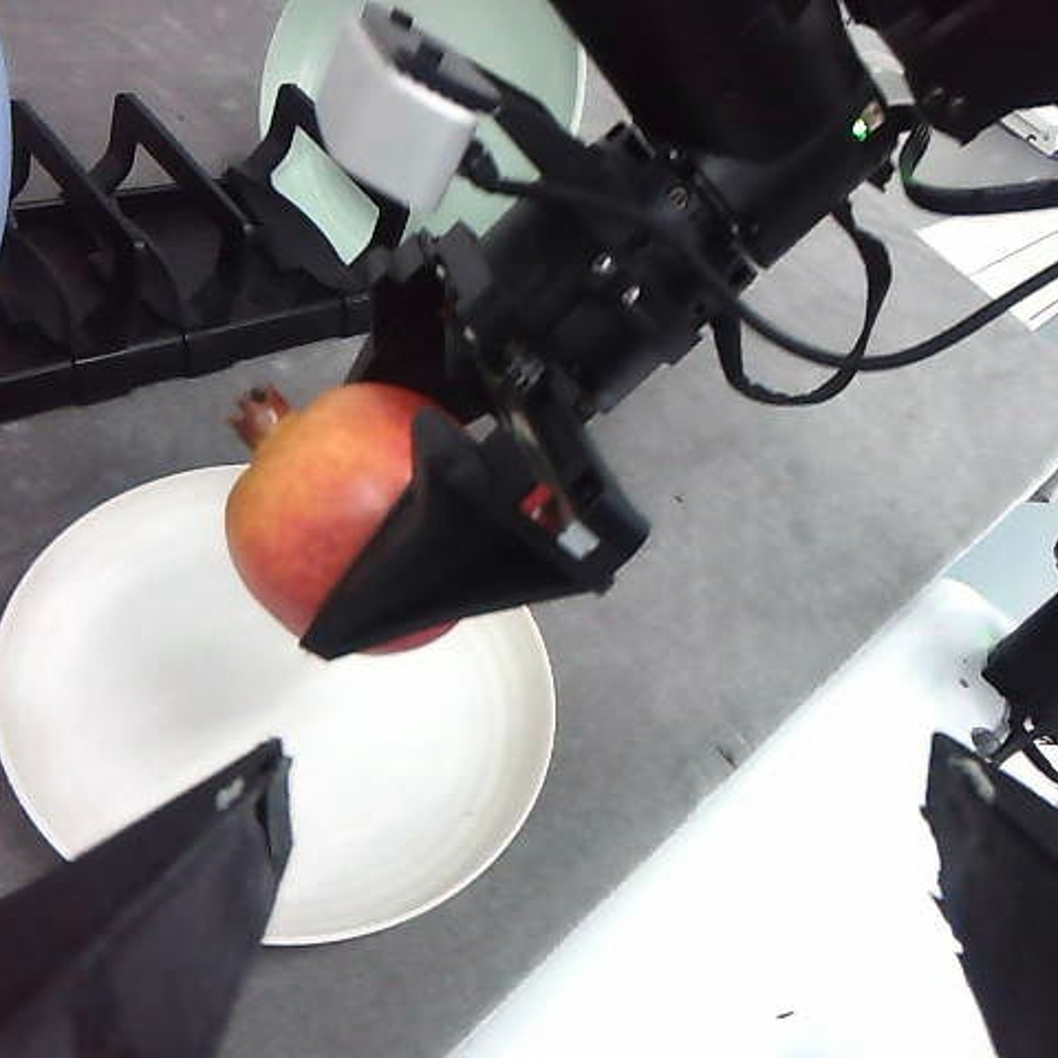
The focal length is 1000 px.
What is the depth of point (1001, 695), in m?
0.57
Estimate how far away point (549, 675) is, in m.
0.42
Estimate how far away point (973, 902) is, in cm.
10.9
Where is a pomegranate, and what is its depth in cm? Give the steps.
Position in the image: (325, 479)
Edge pixels: (236, 568), (365, 384)
Size in pixels = √((365 - 236)² + (568 - 384)²) = 225 px
Real size ≈ 6.1 cm
Depth = focal length · real size / size in pixels = 1000 · 6.1 / 225 = 27.1 cm
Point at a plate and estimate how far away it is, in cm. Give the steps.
Position in the image: (144, 671)
Edge pixels: (16, 593), (509, 841)
Size in pixels = √((509 - 16)² + (841 - 593)²) = 552 px
Real size ≈ 19.6 cm
Depth = focal length · real size / size in pixels = 1000 · 19.6 / 552 = 35.5 cm
